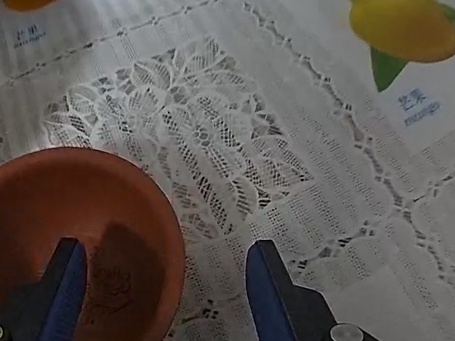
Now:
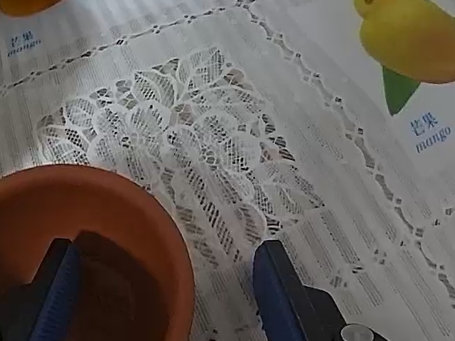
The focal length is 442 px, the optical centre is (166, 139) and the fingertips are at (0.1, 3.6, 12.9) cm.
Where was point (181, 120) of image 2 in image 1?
[176, 101]
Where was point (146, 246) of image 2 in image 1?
[143, 223]
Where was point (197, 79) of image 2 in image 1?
[192, 66]
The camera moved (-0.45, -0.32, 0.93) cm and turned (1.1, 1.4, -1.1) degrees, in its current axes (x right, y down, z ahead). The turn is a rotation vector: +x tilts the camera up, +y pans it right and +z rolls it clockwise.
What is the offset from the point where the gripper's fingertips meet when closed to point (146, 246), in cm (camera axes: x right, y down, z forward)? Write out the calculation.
Match in image 1: (143, 223)
Lens distortion: small
Without the rotation = (143, 223) rotated by (-1.1, -1.4, 1.1) degrees = (130, 231)
Parallax in x = 130 - 146 = -16 px
Pixels from centre = 130 - 166 = -36 px
Depth = (focal length × move right - pixels from centre × move ahead) / parallax = (442 × (-0.45) - (-36) × 0.93) / (-16) = (-198.9 - (-33.48)) / (-16) = -165.42 / (-16) = 10.3 cm
Right of the camera = (x - centre x) × depth / focal length = (146 - 166) × 10.3 / 442 = -0.5 cm
Down from the camera = (y - centre y) × depth / focal length = (246 - 139) × 10.3 / 442 = 2.5 cm
Offset = (right, down, depth) - fingertips = (-0.5, 2.5, 10.3) - (0.1, 3.6, 12.9) = (-0.6, -1.1, -2.6) cm
Between the fingers? maybe
